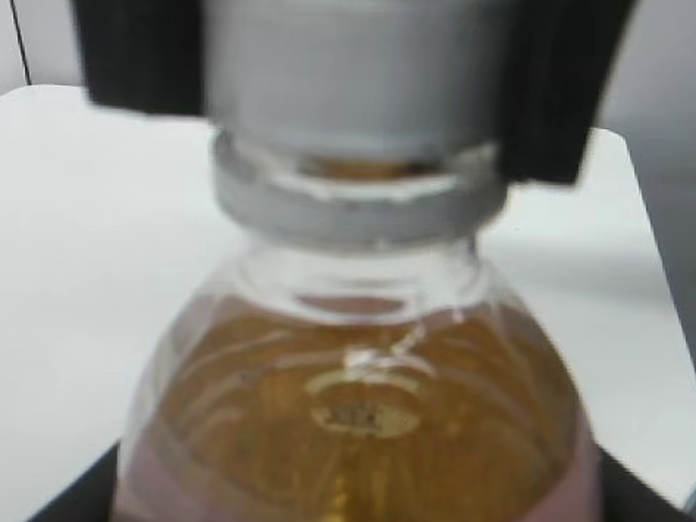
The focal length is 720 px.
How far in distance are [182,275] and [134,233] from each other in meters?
0.059

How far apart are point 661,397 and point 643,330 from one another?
0.161 feet

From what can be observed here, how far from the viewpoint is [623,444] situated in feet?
0.957

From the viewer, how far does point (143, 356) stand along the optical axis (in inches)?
13.10

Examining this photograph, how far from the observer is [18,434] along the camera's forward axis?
290mm

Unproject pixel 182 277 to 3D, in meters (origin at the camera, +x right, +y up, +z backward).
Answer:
(-0.090, -0.009, -0.390)

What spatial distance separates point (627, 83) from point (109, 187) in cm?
39.9

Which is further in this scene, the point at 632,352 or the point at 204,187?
the point at 204,187

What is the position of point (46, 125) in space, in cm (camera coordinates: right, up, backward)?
(-23.7, 10.6, -56.8)

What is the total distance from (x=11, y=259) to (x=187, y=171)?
0.464 ft

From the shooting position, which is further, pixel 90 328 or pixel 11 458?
pixel 90 328

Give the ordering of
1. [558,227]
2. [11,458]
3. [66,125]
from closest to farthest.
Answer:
[11,458] → [558,227] → [66,125]

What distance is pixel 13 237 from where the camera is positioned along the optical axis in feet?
1.380

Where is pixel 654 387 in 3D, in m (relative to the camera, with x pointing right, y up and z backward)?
(0.135, -0.056, -0.322)

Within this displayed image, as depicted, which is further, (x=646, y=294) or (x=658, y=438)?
(x=646, y=294)

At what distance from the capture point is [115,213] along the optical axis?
450 millimetres

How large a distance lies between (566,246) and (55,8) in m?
0.482

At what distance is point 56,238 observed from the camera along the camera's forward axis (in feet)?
1.379

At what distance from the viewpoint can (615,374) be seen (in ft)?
1.076

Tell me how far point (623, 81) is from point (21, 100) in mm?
495

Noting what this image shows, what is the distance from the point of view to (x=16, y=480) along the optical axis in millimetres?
271

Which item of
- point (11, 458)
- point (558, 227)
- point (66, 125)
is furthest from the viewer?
point (66, 125)

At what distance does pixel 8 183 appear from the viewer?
48.2cm
